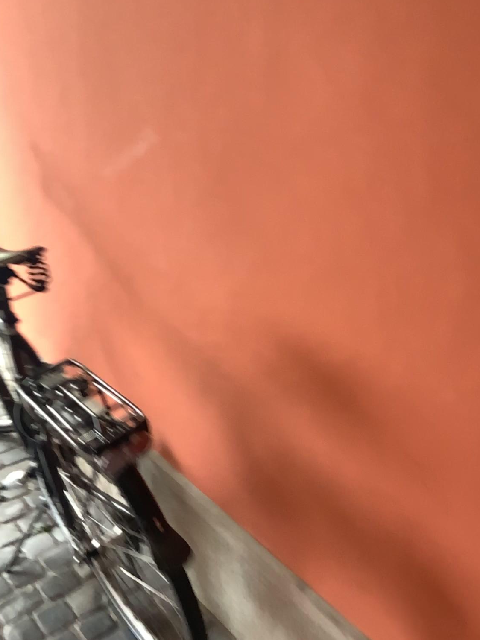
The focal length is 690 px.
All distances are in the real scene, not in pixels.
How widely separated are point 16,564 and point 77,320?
0.71 meters

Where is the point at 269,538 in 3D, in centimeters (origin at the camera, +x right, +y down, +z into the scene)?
(7, 49, 154)

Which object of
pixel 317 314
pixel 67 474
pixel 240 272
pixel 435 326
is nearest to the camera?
pixel 435 326

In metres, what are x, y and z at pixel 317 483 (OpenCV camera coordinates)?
(0.15, 0.32, 1.36)

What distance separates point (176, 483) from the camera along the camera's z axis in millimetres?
1829

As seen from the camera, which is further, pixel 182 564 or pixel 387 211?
pixel 182 564

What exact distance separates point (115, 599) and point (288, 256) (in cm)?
107

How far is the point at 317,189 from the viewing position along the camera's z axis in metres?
1.16

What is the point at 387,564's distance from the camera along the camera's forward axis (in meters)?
1.24

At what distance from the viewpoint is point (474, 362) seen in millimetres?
983

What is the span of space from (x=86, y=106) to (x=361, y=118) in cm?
94

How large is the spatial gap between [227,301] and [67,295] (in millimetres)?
837

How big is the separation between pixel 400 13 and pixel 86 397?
98cm

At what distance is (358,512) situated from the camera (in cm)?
127

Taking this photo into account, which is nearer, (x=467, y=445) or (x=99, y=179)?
(x=467, y=445)

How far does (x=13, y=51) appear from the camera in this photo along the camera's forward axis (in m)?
2.04

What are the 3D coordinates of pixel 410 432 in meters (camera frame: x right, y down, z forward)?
(0.28, 0.19, 1.12)

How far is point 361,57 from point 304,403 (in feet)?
2.10

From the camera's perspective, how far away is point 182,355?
65.7 inches

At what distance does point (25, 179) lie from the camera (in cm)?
220

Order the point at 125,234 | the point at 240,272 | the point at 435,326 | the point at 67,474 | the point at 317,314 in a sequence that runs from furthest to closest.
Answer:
1. the point at 125,234
2. the point at 67,474
3. the point at 240,272
4. the point at 317,314
5. the point at 435,326

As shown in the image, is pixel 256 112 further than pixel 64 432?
No

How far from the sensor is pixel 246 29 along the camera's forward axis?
1193 millimetres
